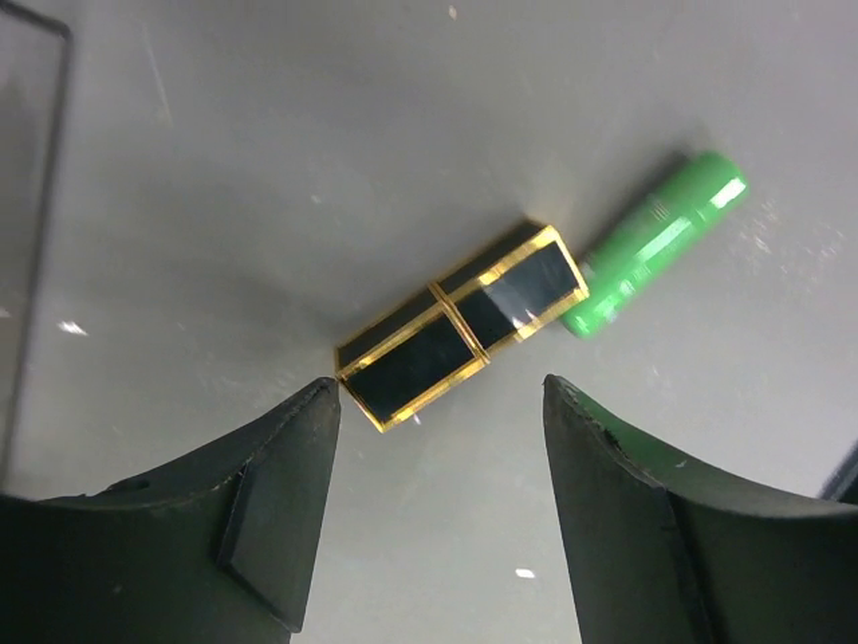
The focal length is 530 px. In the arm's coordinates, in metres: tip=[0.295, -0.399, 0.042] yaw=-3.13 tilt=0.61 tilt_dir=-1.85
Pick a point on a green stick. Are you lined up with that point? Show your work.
Green stick: at (653, 242)
Where the gripper would land if it went straight down: (434, 380)
Offset right in the image ≈ 0.067 m
Offset up in the image ≈ 0.039 m
Image right, in the arm's axes = (cos(yaw), sin(yaw)) = (cos(-3.13), sin(-3.13)) = (-1.000, -0.012)
Image up, in the arm's axes = (-sin(yaw), cos(yaw)) = (0.012, -1.000)
Move = offset right · image right + offset up · image up = 0.067 · (-1.000, -0.012) + 0.039 · (0.012, -1.000) = (-0.067, -0.040) m
Target = tip + move = (0.295, -0.399) + (-0.067, -0.040) = (0.228, -0.439) m
Distance to move = √((-0.067)² + (-0.040)²) = 0.078 m
Lined up (within 0.02 m)? 0.078 ≥ 0.02, so no
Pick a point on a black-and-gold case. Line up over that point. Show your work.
Black-and-gold case: at (463, 326)
Where the gripper would land if it went straight down: (434, 380)
Offset right in the image ≈ 0.008 m
Offset up in the image ≈ 0.017 m
Image right, in the arm's axes = (cos(yaw), sin(yaw)) = (cos(-3.13), sin(-3.13)) = (-1.000, -0.012)
Image up, in the arm's axes = (-sin(yaw), cos(yaw)) = (0.012, -1.000)
Move = offset right · image right + offset up · image up = 0.008 · (-1.000, -0.012) + 0.017 · (0.012, -1.000) = (-0.008, -0.017) m
Target = tip + move = (0.295, -0.399) + (-0.008, -0.017) = (0.287, -0.416) m
Distance to move = √((-0.008)² + (-0.017)²) = 0.019 m
Lined up already (within 0.02 m)? 0.019 < 0.02, so yes
